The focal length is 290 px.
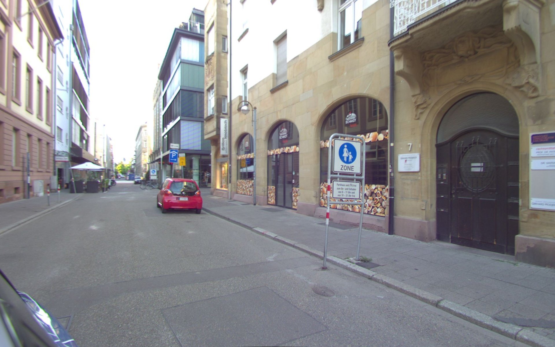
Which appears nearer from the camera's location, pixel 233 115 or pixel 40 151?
pixel 233 115

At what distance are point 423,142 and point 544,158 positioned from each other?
6.90 feet

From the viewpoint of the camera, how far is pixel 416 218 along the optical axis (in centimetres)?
645

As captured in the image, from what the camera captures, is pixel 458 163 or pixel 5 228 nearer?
pixel 458 163

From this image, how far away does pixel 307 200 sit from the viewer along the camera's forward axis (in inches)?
405

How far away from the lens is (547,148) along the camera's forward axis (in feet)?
14.6

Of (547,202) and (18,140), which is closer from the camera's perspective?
(547,202)

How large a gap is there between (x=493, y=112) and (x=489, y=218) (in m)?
3.81

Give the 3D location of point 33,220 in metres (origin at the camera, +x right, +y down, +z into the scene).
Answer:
(-8.65, 1.67, 10.40)

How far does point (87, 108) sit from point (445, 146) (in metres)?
55.4

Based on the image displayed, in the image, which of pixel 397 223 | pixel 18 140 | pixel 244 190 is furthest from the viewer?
pixel 18 140

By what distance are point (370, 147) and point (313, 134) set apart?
4903 mm

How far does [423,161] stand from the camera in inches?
251

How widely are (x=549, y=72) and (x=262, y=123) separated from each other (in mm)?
10365

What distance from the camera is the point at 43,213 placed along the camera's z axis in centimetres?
1202

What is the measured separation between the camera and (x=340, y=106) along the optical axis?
9.66 metres

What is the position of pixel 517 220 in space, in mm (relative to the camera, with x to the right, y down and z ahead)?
(4260, 813, 5022)

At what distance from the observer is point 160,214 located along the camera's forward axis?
11.6 m

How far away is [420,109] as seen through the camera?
20.8ft

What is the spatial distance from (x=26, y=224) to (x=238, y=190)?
383 inches

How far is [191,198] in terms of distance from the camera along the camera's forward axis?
39.6 ft

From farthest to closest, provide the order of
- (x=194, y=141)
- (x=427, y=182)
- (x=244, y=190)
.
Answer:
(x=194, y=141)
(x=244, y=190)
(x=427, y=182)

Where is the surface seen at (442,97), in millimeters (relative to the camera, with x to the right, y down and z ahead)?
(3504, -1499, 5963)
